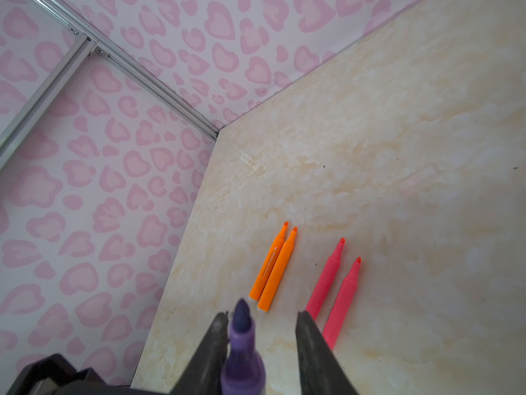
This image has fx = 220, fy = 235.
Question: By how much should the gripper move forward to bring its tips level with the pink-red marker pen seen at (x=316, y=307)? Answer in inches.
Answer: 4.5 inches forward.

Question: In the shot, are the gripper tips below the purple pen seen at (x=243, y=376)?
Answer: No.

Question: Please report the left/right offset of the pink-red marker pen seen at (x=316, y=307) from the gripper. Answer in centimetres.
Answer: 6.7 centimetres to the right, approximately.

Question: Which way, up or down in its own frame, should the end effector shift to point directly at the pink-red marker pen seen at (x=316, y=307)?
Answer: Move the gripper down.

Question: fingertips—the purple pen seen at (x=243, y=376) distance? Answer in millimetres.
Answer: It's 24 millimetres.

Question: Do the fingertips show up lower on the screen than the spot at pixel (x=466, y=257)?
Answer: Yes.

